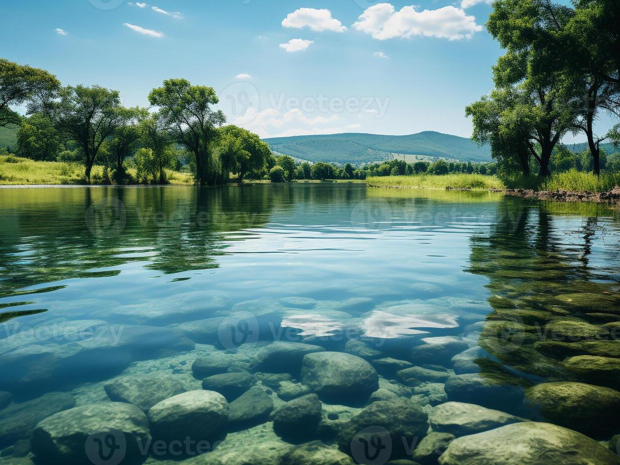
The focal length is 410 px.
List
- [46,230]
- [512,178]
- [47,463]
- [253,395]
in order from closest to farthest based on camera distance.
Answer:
[47,463], [253,395], [46,230], [512,178]

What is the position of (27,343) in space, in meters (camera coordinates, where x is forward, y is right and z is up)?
(4.60, -3.03, -1.20)

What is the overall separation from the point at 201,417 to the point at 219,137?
240 ft

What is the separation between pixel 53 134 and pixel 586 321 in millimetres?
85304

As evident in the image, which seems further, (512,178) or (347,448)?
(512,178)

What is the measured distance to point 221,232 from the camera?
1443cm

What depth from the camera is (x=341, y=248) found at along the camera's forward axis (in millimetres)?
11020

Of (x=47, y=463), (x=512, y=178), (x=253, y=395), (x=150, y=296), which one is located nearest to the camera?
(x=47, y=463)

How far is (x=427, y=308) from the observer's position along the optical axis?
5798 mm

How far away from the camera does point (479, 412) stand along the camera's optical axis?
325cm

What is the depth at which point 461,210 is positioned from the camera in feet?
71.5

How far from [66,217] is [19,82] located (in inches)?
2093

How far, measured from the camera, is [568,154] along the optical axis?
4031 cm

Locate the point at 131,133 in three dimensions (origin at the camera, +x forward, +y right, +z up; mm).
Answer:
(71461, -30101, 16767)

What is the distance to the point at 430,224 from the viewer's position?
15954 mm

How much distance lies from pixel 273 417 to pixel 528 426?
199 cm

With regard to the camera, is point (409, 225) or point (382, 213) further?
point (382, 213)

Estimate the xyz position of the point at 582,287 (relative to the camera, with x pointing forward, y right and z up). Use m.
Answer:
(6.57, 4.57, -0.93)

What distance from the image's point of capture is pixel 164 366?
4262 millimetres

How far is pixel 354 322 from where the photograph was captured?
17.5 ft

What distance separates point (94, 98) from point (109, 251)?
66.6 meters

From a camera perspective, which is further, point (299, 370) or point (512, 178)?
point (512, 178)

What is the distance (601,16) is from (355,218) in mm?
19711
